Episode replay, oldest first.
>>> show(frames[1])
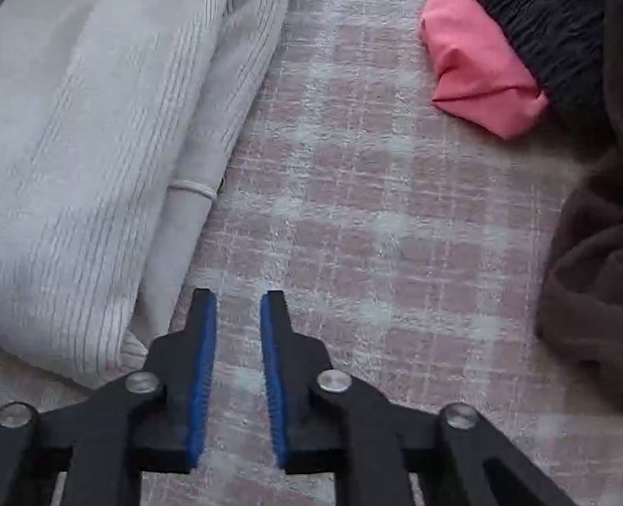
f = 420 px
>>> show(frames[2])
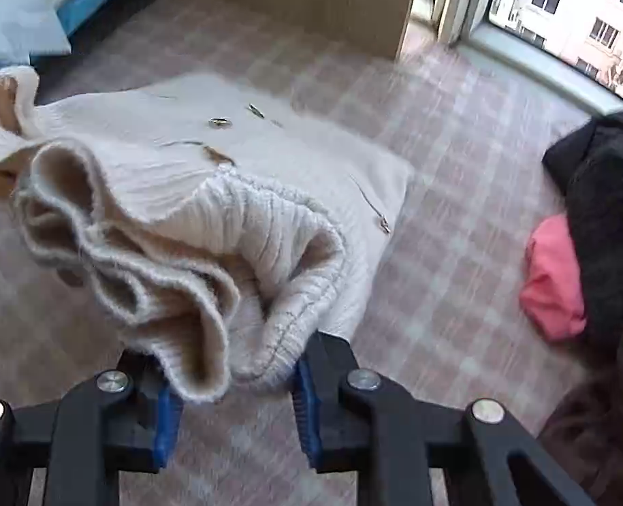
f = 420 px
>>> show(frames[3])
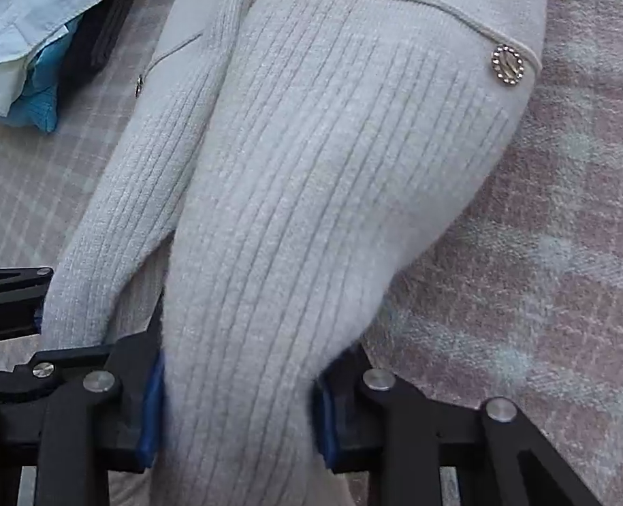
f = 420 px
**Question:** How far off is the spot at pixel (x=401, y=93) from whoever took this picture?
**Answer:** Roughly 102 mm

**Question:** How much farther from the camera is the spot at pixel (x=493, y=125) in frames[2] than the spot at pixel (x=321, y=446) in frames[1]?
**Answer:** 306 mm

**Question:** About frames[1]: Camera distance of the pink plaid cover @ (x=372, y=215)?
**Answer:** Roughly 199 mm

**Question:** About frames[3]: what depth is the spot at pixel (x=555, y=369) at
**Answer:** Roughly 116 mm

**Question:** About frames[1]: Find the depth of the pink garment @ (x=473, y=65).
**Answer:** Roughly 197 mm

